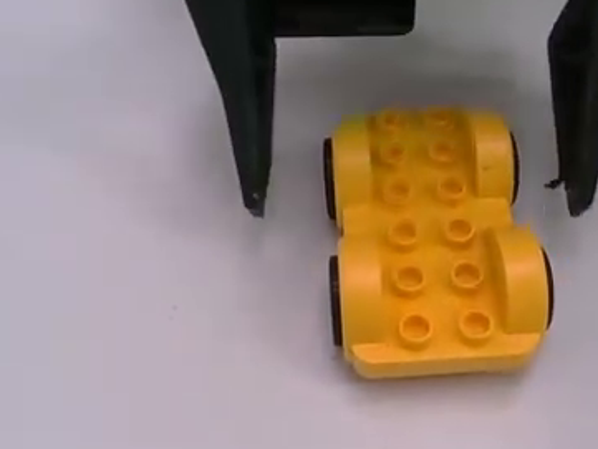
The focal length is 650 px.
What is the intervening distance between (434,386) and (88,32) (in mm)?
221

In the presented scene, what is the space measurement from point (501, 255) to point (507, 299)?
1.2 centimetres

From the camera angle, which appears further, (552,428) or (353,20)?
(353,20)

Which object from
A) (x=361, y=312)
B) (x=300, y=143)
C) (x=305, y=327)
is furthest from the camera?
(x=300, y=143)

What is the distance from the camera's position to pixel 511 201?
197mm

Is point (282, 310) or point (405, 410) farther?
point (282, 310)

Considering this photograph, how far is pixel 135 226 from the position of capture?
230mm

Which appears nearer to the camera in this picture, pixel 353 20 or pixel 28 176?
pixel 353 20

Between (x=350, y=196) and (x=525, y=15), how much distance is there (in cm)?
14.3

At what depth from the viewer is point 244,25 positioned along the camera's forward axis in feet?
0.611

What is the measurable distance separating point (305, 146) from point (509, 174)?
81mm

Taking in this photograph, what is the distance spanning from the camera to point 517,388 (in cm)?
17.8

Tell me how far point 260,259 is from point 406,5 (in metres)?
0.098

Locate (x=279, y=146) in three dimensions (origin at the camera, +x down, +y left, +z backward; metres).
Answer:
(-0.029, 0.007, -0.247)

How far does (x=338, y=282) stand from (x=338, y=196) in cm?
3.5

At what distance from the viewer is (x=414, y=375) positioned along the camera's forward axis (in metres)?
0.172

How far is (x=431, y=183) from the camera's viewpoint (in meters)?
0.201

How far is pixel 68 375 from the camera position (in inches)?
7.72

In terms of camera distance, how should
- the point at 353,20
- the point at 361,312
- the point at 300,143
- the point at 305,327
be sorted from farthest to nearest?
the point at 300,143
the point at 353,20
the point at 305,327
the point at 361,312

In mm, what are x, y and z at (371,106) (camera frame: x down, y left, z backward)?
(-45, -29, -256)

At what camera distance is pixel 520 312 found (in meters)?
0.164

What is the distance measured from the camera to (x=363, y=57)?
0.902ft

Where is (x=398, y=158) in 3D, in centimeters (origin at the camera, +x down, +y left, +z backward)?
(-2.1, -3.2, -20.6)
